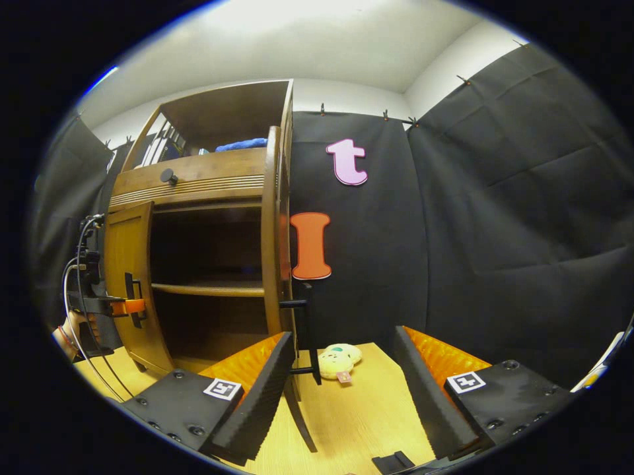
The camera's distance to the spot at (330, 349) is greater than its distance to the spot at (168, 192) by 26.5 centimetres.
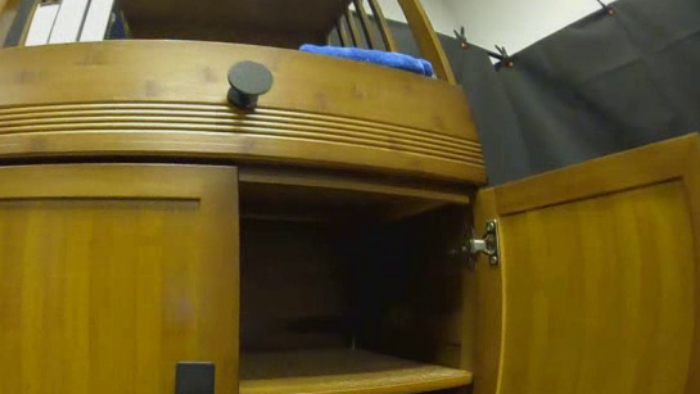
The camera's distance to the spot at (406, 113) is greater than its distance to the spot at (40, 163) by 17.3 centimetres.
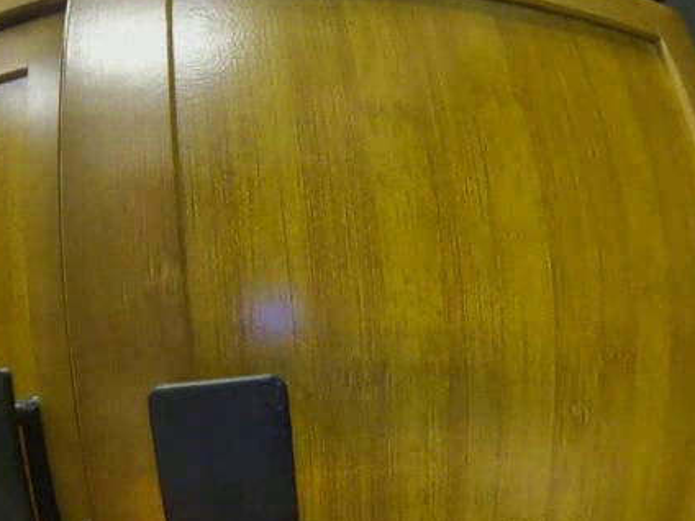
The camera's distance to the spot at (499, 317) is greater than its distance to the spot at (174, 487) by 9.9 centimetres.
